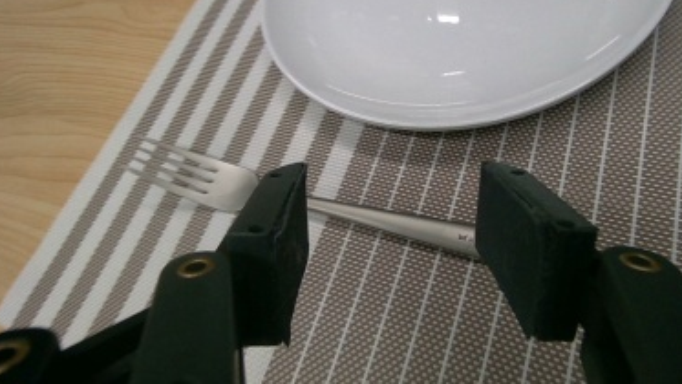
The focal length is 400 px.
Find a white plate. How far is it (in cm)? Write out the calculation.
Location: (467, 28)
Edges: (266, 37), (646, 37)
Span in pixels = 646 - 266 = 380 px
True span ≈ 16.8 cm
Distance from the camera = focal length * true span / span in pixels = 400 * 16.8 / 380 = 17.7 cm
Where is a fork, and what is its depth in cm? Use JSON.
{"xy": [203, 180], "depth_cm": 19.6}
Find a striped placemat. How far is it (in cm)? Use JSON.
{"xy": [651, 183], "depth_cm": 14.6}
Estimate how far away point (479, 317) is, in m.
0.14
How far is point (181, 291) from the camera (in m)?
0.06
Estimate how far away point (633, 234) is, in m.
0.14
